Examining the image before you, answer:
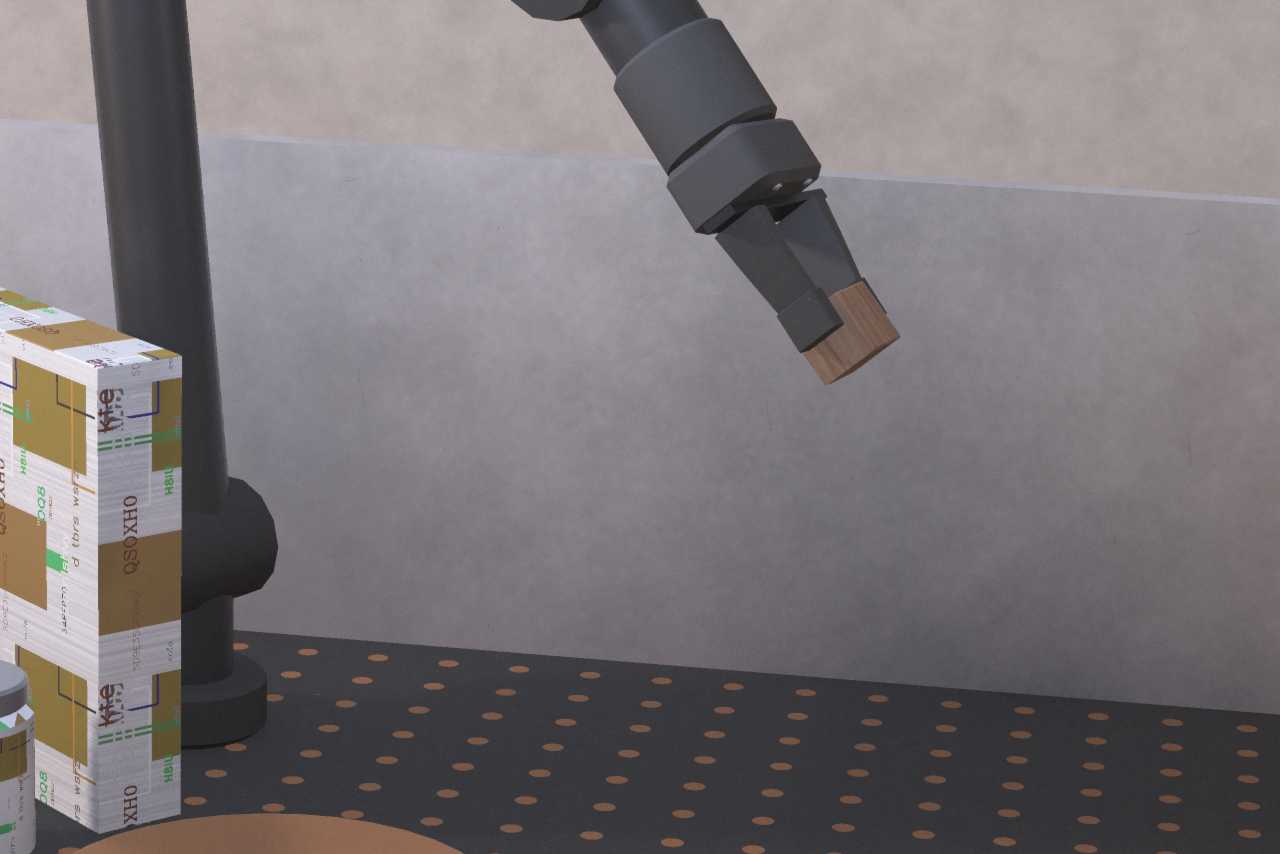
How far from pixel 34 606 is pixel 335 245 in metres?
0.374

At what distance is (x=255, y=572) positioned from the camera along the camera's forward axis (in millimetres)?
2238

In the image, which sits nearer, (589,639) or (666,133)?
(666,133)

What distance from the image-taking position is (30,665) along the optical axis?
211.7cm

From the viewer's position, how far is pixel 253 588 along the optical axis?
7.390 feet

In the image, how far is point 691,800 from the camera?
85.41 inches

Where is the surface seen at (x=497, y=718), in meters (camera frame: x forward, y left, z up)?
(2.296, 0.088, -0.180)

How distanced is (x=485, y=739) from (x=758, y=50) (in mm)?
2009

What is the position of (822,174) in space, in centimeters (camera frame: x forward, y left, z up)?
(231.6, -11.4, 15.8)

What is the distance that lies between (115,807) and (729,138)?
53.5 cm

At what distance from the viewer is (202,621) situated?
7.289 feet

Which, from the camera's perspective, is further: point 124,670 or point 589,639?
point 589,639

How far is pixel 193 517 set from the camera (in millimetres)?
2201

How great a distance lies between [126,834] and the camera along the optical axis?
201.5cm

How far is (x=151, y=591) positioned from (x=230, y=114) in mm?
2158

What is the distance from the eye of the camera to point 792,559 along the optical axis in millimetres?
2376

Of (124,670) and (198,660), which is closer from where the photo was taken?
(124,670)
